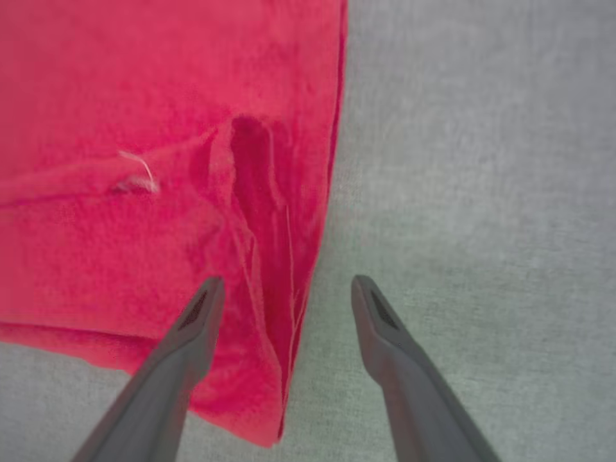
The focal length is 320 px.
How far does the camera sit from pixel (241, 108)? roughly 13.6 cm
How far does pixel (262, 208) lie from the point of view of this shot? roughly 13.0 cm
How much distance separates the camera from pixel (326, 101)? roughly 13.4 cm
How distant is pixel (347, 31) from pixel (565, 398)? roughly 17.9 cm
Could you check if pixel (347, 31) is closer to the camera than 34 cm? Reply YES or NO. YES
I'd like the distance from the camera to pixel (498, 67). roughly 13.7 cm
